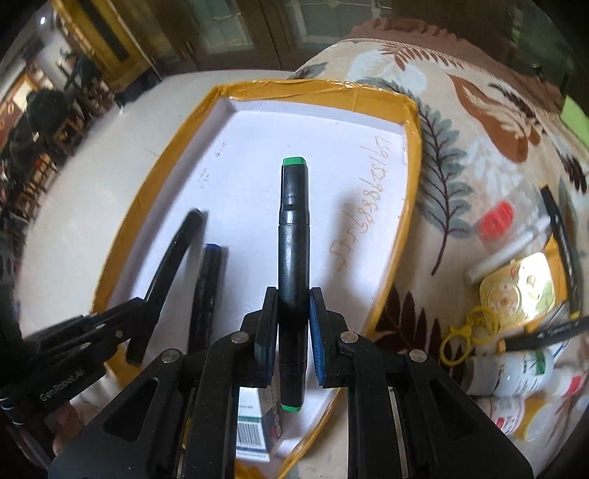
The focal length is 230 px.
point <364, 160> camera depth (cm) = 18.1
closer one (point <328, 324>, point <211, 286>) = point <328, 324>
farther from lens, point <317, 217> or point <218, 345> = point <317, 217>
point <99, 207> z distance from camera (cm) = 102.0
